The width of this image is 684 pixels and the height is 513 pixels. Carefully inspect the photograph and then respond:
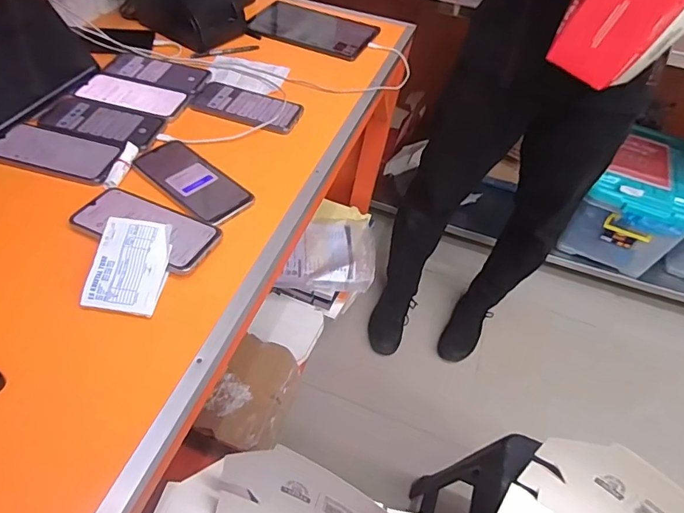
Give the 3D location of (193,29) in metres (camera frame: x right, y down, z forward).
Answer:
(-0.263, -0.399, 0.803)

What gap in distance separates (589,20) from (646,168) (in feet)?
3.172

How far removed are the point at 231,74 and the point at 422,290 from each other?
3.134 feet

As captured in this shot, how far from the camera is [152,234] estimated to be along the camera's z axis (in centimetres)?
49.9

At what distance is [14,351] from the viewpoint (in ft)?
2.251

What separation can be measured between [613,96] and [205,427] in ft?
3.637

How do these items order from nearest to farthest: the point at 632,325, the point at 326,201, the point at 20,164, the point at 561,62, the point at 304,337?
the point at 20,164
the point at 561,62
the point at 304,337
the point at 326,201
the point at 632,325

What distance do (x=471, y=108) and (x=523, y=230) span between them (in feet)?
1.250

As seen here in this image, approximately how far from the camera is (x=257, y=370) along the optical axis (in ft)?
3.313

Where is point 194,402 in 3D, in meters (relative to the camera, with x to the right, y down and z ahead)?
(-0.142, 0.140, 0.433)

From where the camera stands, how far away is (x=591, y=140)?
111.0cm

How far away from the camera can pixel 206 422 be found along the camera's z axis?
921mm

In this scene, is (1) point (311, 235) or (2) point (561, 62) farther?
(1) point (311, 235)

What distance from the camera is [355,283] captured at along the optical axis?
1.179m

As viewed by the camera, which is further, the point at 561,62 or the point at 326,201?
the point at 326,201

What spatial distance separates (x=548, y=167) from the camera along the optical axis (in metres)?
1.167

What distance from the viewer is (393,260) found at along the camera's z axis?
4.749 feet

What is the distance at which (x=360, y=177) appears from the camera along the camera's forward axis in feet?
4.345

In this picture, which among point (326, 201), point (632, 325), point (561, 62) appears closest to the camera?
point (561, 62)

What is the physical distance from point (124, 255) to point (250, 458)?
11.41 inches

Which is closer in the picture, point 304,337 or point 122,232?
point 122,232

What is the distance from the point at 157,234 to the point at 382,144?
837mm

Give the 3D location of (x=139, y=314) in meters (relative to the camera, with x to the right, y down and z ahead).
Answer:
(-0.211, 0.060, 0.465)
